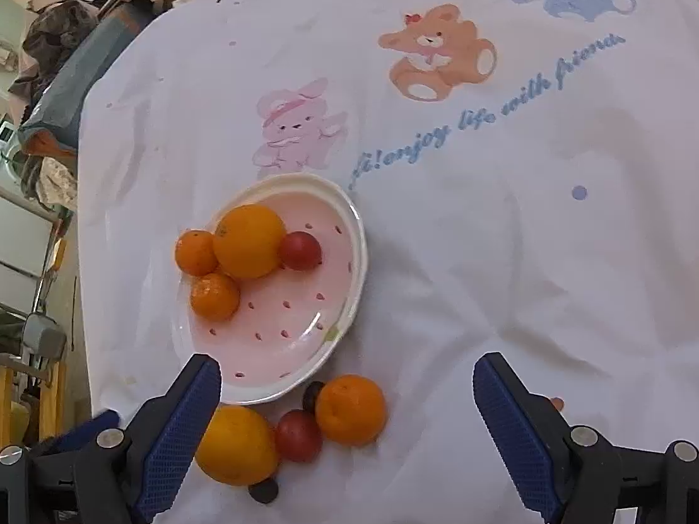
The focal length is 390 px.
Operator: Reading the photo as a north-up map, which of the dark grape near <263, 491> or the mandarin near <350, 409> would you reach first when walking in from its southern edge?
Robot: The dark grape
Operator: Cropping slivers off the image's upper edge, which object is lost sooner, the red tomato near <301, 250> or the mandarin near <350, 409>?
Robot: The red tomato
